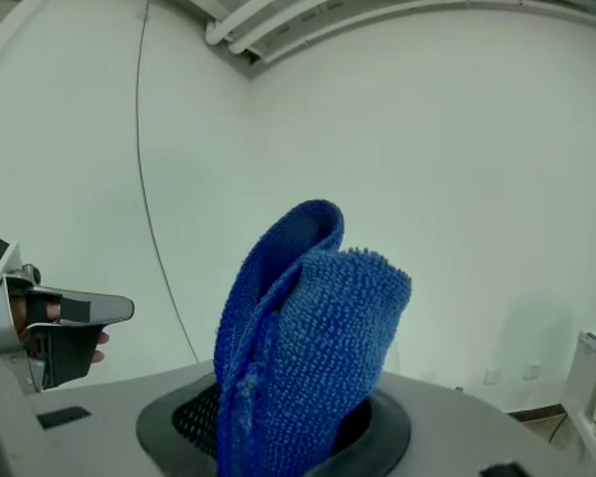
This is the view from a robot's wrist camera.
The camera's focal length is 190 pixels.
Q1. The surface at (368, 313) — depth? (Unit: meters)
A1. 0.051 meters.

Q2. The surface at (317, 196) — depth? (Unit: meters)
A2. 1.088 meters.

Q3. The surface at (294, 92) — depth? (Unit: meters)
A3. 1.142 meters.

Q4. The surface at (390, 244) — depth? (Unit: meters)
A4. 0.913 meters.

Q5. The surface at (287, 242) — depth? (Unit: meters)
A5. 0.079 meters.

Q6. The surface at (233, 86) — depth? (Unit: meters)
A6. 1.131 meters.

